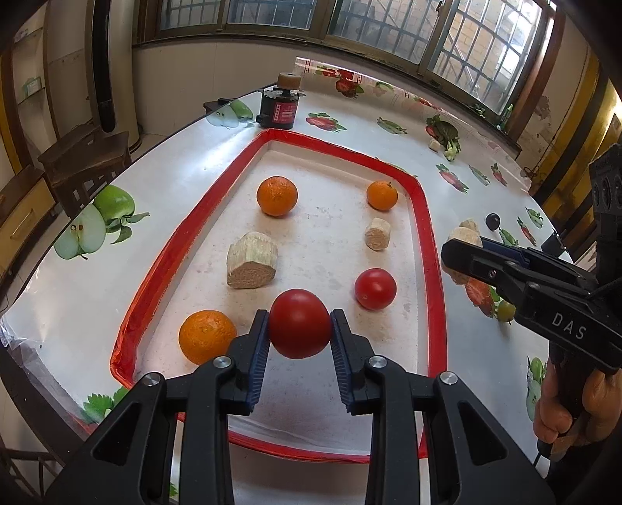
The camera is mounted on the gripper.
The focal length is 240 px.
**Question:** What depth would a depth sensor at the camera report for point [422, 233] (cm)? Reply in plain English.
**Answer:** Roughly 22.9 centimeters.

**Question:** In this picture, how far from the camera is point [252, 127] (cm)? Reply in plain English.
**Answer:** Roughly 32.7 centimeters from the viewpoint.

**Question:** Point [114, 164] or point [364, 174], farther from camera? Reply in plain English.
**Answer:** Point [114, 164] is the more distant one.

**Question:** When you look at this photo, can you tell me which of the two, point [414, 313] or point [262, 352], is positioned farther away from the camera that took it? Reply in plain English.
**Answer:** Point [414, 313] is further away.

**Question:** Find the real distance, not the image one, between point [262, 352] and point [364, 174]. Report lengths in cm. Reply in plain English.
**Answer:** I'd say 26.1 centimeters.

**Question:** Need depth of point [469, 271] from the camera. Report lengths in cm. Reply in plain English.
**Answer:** Maybe 11.7 centimeters.

